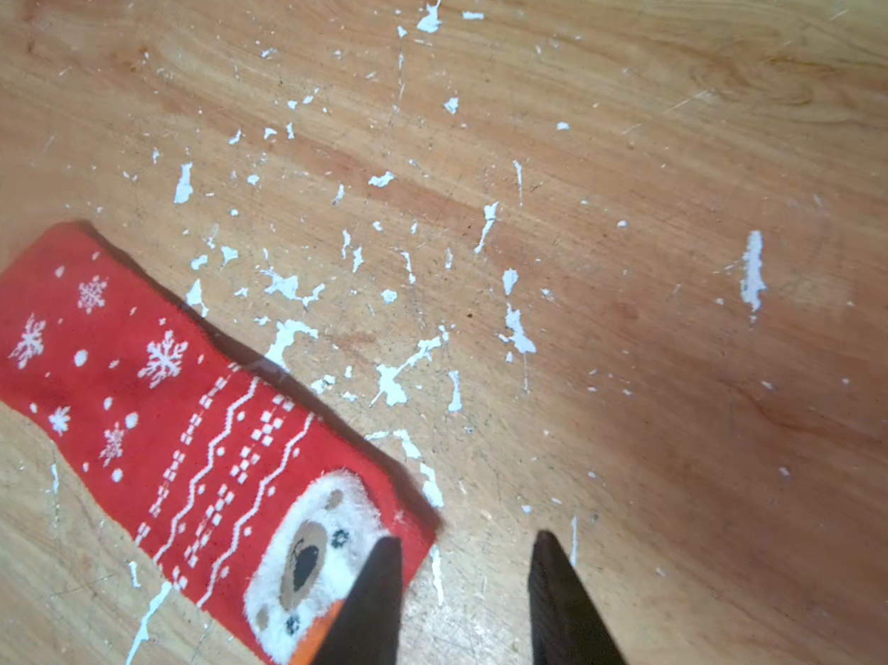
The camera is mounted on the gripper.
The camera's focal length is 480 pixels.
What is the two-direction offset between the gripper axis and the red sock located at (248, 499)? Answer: left 8.8 cm, down 6.6 cm
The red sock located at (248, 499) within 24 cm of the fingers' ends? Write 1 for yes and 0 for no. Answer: 1
